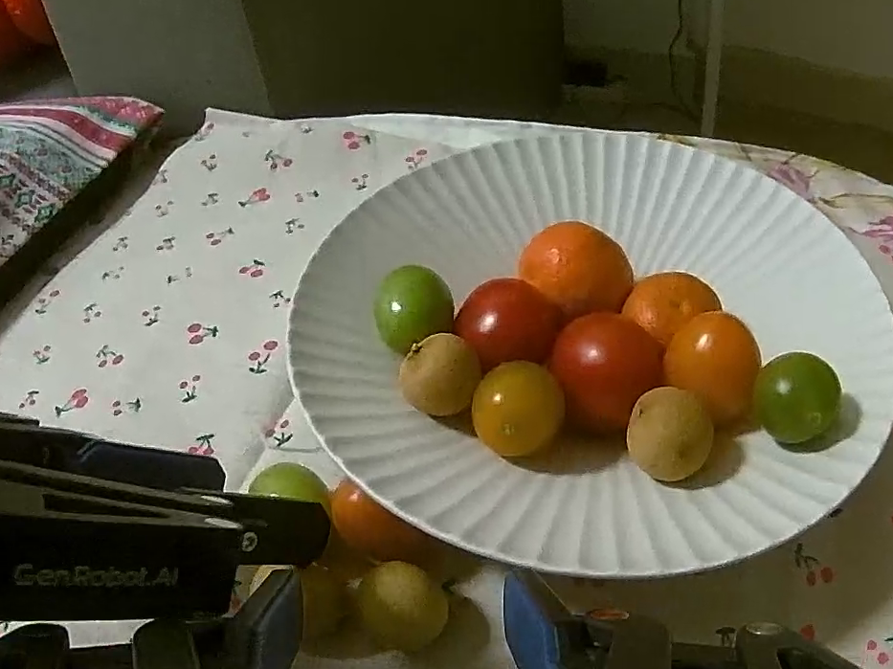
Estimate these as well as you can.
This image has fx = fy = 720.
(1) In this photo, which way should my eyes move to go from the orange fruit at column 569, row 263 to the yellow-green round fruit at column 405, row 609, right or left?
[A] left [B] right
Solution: A
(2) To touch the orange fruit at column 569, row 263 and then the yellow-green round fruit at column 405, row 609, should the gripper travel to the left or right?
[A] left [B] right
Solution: A
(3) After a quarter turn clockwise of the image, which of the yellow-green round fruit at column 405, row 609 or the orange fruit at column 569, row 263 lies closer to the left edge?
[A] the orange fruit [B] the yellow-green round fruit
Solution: B
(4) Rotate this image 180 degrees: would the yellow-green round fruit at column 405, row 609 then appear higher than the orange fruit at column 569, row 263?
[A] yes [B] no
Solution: A
